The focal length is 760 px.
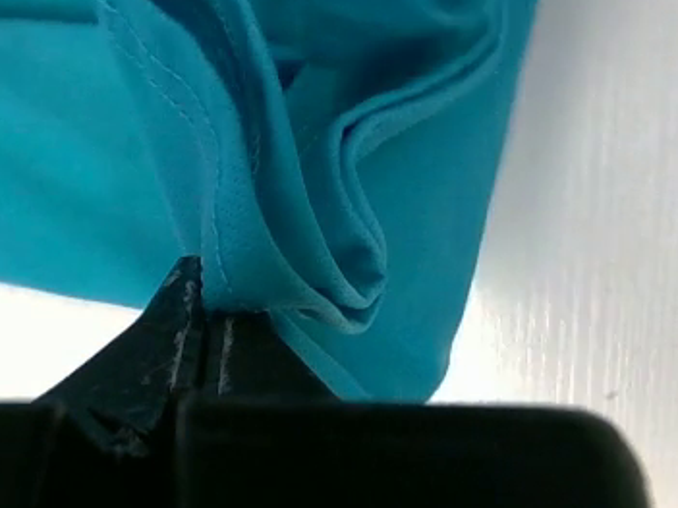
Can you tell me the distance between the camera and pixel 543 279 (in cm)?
25.2

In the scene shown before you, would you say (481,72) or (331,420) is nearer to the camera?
(331,420)

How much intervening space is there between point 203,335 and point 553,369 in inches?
7.09

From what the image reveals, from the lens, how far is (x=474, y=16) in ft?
0.723

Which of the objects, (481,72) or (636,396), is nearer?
(481,72)

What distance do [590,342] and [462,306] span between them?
42 mm

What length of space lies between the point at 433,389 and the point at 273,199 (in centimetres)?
13.2

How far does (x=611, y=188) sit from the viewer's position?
0.242 m

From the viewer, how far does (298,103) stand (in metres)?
0.229

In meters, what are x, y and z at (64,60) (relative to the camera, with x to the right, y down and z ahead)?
(-0.095, -0.067, 0.250)

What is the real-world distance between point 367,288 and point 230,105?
4.7 centimetres

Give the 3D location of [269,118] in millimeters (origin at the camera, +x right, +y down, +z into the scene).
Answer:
(-13, -25, 137)

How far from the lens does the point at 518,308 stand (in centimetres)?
25.6

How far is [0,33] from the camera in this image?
250 mm

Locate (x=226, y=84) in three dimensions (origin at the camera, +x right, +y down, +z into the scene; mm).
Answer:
(-20, -30, 133)

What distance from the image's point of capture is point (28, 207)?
10.46 inches

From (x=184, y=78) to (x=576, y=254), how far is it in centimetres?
15.4

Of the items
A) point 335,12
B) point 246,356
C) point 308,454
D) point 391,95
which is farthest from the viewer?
point 335,12

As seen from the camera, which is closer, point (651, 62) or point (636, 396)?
point (651, 62)

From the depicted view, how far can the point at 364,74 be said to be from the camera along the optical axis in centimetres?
23.0

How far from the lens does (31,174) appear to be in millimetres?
262

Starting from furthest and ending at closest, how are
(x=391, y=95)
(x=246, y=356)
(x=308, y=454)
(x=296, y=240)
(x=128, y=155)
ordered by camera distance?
1. (x=128, y=155)
2. (x=391, y=95)
3. (x=296, y=240)
4. (x=246, y=356)
5. (x=308, y=454)
